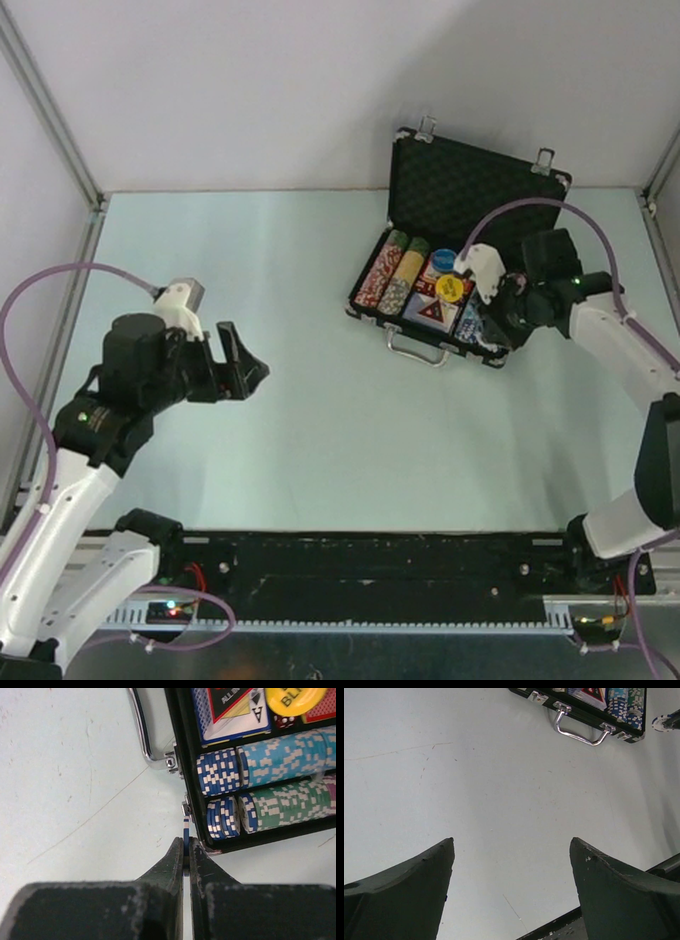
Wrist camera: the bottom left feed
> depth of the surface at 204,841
21.5 cm.
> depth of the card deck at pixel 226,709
18.7 cm.
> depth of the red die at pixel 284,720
19.5 cm.
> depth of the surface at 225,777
19.0 cm.
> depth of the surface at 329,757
18.2 cm.
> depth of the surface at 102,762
24.1 cm.
